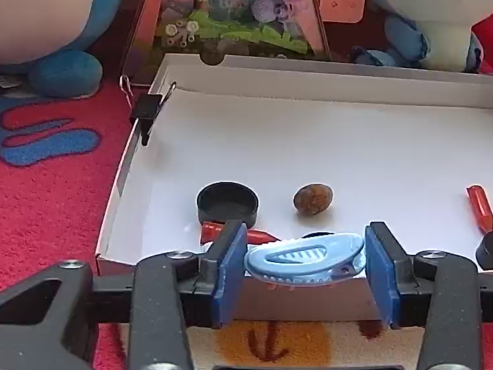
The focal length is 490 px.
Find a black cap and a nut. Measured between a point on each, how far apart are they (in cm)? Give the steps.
Black cap: at (225, 202), depth: about 26.4 cm
Nut: at (312, 200), depth: about 26.9 cm
Difference across the image: about 4.8 cm
Depth difference = 26.9 - 26.4 = 0.5 cm
Distance = sqrt(difference across the image^2 + depth difference^2) = sqrt(4.8^2 + 0.5^2) = 4.8 cm
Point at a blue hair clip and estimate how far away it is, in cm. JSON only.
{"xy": [304, 260], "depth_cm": 13.7}
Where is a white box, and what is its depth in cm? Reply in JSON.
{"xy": [377, 149], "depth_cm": 34.8}
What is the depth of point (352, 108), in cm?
39.7
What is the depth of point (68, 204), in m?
0.254
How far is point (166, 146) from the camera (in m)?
0.313
